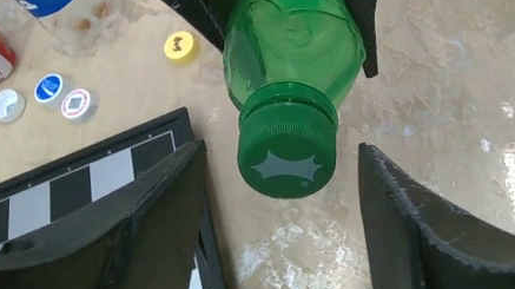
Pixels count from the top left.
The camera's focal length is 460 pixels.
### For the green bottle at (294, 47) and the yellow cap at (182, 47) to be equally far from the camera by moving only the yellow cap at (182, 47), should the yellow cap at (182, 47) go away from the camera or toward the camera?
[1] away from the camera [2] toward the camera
2

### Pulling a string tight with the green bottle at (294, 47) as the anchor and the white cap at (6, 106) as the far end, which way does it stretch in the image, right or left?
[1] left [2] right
1

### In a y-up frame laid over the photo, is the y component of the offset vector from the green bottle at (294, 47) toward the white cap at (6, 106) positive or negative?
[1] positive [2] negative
2

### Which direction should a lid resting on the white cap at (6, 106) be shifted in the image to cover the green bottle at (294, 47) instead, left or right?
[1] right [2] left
1

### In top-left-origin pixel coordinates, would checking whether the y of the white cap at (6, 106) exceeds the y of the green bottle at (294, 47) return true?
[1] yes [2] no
1

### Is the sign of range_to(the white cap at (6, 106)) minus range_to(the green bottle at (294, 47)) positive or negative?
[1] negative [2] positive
2

